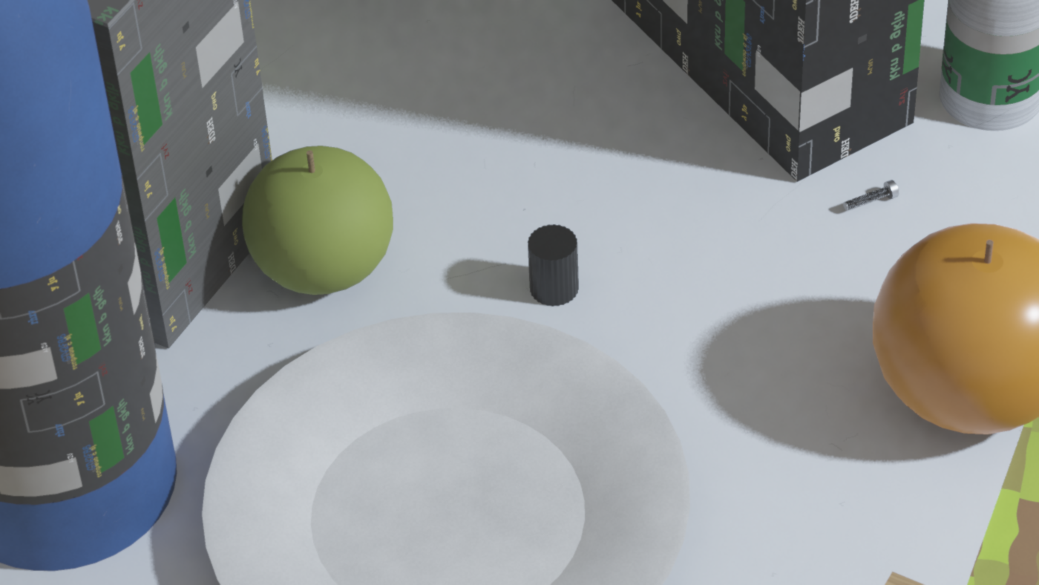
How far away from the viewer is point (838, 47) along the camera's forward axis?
117.1cm

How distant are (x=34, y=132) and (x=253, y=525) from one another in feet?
0.695

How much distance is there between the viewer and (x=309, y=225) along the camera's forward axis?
114.2 centimetres

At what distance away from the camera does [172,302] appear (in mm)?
1153

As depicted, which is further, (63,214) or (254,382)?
(254,382)

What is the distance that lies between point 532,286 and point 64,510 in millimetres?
216

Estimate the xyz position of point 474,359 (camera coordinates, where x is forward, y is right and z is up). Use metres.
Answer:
(1.140, -0.017, -0.026)

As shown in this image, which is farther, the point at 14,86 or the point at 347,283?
the point at 347,283

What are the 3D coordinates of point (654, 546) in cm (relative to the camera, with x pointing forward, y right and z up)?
(107.2, 4.9, -9.3)

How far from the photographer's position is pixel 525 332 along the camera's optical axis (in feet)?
3.751

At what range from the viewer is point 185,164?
1.122m

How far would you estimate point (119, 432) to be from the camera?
1.056 metres

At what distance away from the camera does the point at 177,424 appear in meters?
1.138

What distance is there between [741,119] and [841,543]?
22.2 centimetres

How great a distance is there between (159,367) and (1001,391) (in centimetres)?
33.0

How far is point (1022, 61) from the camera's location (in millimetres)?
1203

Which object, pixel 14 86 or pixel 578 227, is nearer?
pixel 14 86
